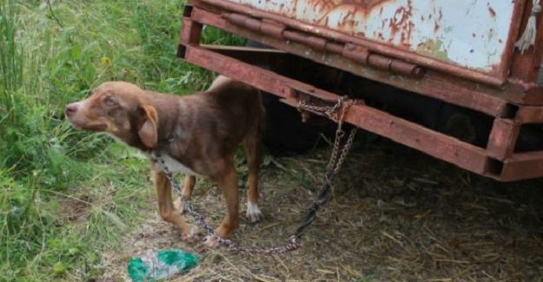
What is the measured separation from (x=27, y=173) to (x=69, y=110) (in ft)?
3.68

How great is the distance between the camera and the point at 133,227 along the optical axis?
4.71 metres

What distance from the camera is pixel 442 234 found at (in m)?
4.71

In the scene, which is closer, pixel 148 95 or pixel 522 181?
pixel 148 95

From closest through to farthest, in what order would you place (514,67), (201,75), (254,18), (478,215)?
(514,67), (254,18), (478,215), (201,75)

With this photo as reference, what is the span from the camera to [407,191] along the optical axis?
207 inches

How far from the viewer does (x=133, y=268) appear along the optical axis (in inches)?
165

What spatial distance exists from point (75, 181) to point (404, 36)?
106 inches

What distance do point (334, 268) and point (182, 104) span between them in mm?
1289

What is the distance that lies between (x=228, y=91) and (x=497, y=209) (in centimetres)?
195

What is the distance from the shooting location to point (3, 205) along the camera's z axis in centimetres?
434

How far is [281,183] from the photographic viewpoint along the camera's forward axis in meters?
5.36

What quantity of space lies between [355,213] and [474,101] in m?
1.98

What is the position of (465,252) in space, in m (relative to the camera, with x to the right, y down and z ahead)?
(1.15, 0.66, 4.55)

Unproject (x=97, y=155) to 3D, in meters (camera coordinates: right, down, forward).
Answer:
(-1.25, 0.11, 5.47)

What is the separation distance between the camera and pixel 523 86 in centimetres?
289

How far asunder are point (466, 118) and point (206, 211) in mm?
1756

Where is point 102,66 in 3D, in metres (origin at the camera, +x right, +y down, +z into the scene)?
(-1.39, -0.61, 6.21)

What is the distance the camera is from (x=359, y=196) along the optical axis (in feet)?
16.9

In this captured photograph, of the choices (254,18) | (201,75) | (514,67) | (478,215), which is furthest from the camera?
(201,75)

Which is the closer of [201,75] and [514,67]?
[514,67]

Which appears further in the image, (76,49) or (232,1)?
(76,49)

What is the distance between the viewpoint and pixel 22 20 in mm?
6620
